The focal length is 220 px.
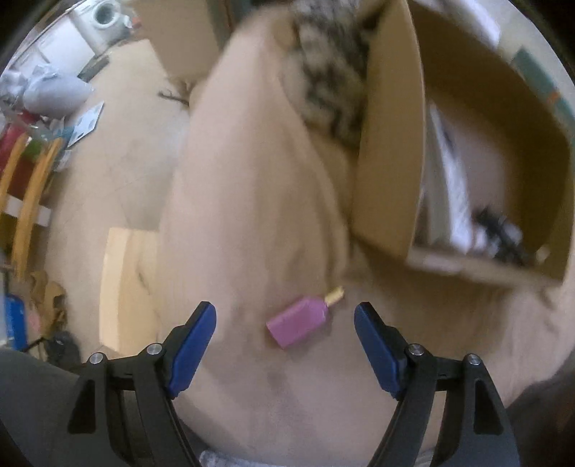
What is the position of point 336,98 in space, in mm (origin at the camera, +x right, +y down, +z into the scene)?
(44, -127, 159)

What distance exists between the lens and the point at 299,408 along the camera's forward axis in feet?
0.48

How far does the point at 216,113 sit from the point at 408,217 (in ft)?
0.69

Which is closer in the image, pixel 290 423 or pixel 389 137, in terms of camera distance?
pixel 389 137

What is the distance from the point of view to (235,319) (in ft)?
0.52

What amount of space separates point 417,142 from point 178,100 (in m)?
1.05

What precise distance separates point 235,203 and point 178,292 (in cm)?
8.6

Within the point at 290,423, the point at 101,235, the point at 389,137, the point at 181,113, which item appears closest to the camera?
the point at 389,137

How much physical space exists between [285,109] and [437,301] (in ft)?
0.77

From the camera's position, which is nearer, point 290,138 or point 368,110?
point 368,110

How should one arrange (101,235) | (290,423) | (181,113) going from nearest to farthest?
(290,423)
(101,235)
(181,113)

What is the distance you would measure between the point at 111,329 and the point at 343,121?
730mm

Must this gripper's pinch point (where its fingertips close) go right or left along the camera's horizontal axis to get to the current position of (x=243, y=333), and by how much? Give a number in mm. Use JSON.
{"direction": "left", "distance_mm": 32}

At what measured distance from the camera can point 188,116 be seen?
736 mm

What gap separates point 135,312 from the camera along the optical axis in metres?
0.47

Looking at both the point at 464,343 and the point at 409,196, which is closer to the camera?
the point at 409,196

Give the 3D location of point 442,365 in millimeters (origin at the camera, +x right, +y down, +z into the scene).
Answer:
(61, 46, 60)

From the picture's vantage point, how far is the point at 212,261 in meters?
0.17

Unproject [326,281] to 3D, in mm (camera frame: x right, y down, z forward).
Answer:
(31, 28, 164)

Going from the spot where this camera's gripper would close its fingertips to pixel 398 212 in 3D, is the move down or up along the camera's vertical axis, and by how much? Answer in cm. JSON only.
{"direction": "up", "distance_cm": 5.1}

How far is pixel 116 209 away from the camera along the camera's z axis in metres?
0.67

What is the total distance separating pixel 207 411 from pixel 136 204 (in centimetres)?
77.3

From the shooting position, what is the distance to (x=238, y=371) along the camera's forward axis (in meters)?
0.15

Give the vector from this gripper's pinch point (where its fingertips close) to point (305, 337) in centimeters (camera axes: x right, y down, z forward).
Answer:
(1.5, 3.5, 2.6)

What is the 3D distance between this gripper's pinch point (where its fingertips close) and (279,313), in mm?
33

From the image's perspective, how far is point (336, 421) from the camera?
0.469 feet

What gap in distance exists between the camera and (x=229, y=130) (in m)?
0.19
